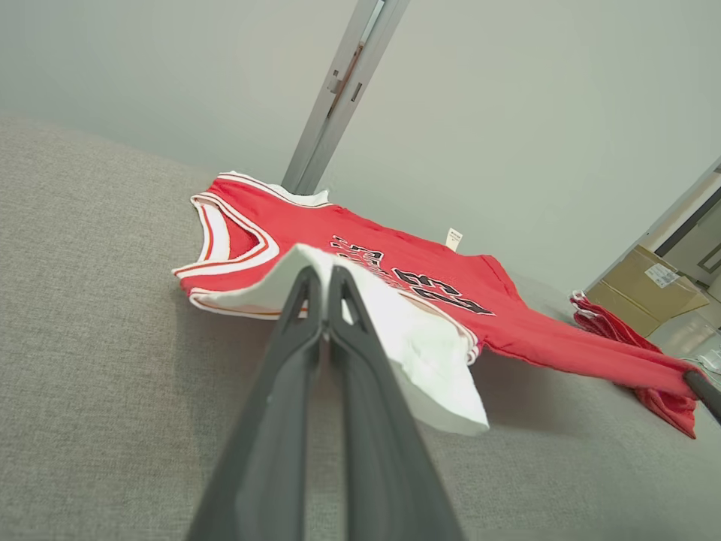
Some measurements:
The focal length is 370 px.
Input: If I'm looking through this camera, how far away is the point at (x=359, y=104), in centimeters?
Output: 70.5 cm
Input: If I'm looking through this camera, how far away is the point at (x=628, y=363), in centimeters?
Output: 31.0 cm
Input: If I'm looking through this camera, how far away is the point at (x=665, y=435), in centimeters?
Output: 47.9 cm
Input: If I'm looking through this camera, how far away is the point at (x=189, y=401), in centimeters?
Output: 20.0 cm
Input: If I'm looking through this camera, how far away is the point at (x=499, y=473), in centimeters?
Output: 28.5 cm
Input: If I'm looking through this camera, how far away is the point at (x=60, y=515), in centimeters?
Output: 13.8 cm
